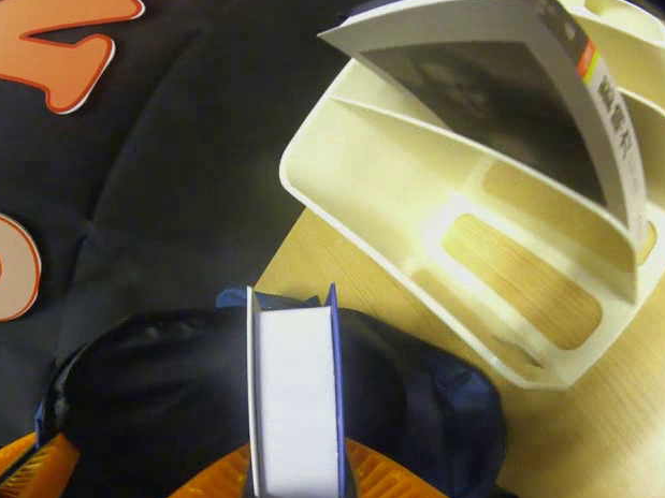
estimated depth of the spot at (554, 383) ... 22 cm.
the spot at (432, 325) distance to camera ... 33 cm.
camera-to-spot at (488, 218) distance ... 33 cm.
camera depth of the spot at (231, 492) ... 8 cm.
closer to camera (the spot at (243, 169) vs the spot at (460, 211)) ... The spot at (460, 211).
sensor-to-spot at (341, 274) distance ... 46 cm.
